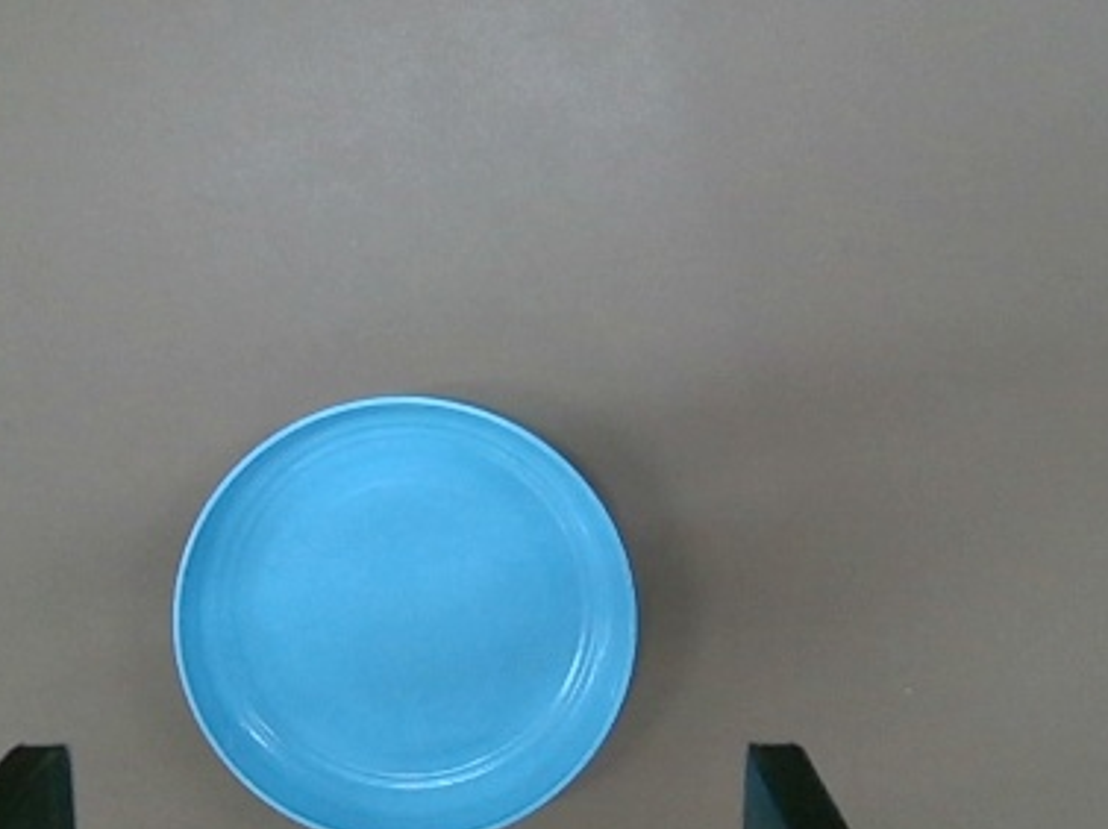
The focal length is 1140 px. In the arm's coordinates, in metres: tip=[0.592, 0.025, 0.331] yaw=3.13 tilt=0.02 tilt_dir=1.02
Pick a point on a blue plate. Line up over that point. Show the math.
Blue plate: pixel (407, 618)
Spot straight below the gripper: (469, 405)
Gap right in the image ≈ -0.030 m
Gap up in the image ≈ -0.097 m
Image right, in the arm's axes = (cos(yaw), sin(yaw)) = (cos(3.13), sin(3.13)) = (-1.000, 0.012)
Image up, in the arm's axes = (-sin(yaw), cos(yaw)) = (-0.012, -1.000)
Move = gap right × image right + gap up × image up = -0.030 × (-1.000, 0.012) + (-0.097) × (-0.012, -1.000) = (0.031, 0.097) m
Goal = tip + move = (0.592, 0.025) + (0.031, 0.097) = (0.623, 0.122) m
Length of the move = √(0.031² + 0.097²) = 0.102 m
Already lined up (within 0.02 m)? 0.102 ≥ 0.02, so no
